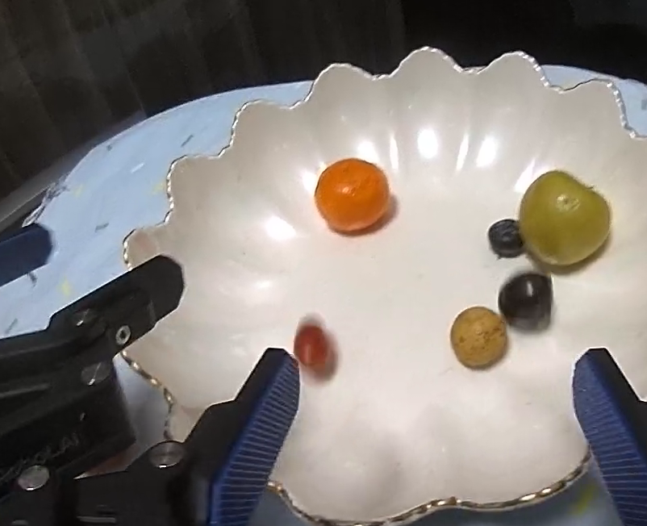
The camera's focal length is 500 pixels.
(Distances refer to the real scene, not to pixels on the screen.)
Euclidean the spot at (100, 495)–the spot at (545, 394): 18 centimetres
3D distance between the spot at (185, 299) and the spot at (89, 373): 16 centimetres
lens-to-spot at (89, 373) distance: 11 centimetres
camera depth of the spot at (100, 495): 8 centimetres
the spot at (440, 422) distance from the spot at (198, 370): 11 centimetres
the spot at (185, 299) depth estimate: 26 centimetres
